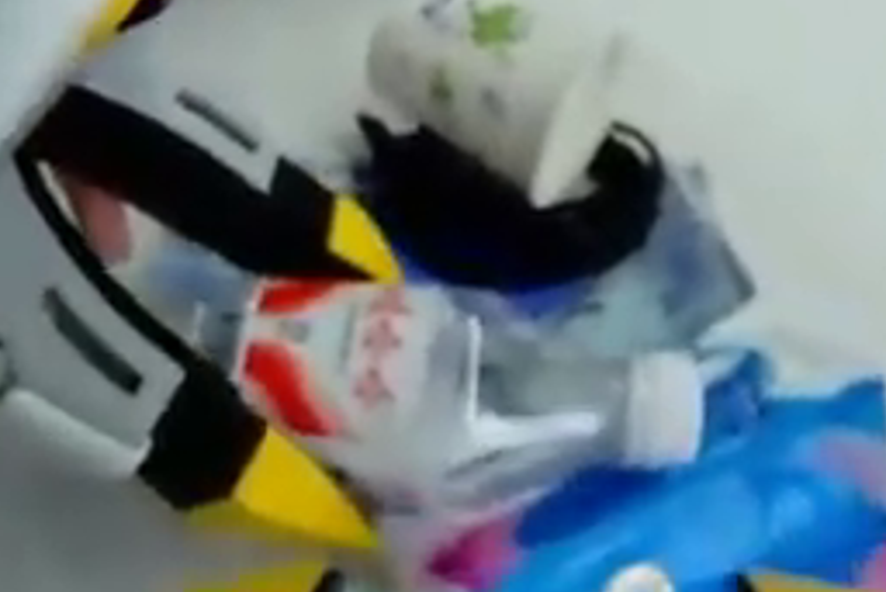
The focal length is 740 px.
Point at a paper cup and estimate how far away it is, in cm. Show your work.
Position in the image: (507, 77)
Edges: (454, 140), (542, 11)
Size in the image = sqrt((542 - 454)^2 + (140 - 11)^2) = 156 px
Real size ≈ 5.5 cm
Distance = focal length * real size / size in the image = 740 * 5.5 / 156 = 26.1 cm
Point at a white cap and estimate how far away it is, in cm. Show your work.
Position in the image: (662, 434)
Edges: (661, 464), (669, 350)
Size in the image = sqrt((669 - 661)^2 + (464 - 350)^2) = 114 px
Real size ≈ 2.8 cm
Distance = focal length * real size / size in the image = 740 * 2.8 / 114 = 18.2 cm
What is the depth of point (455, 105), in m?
0.252
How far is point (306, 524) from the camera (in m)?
0.151
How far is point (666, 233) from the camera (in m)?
0.261
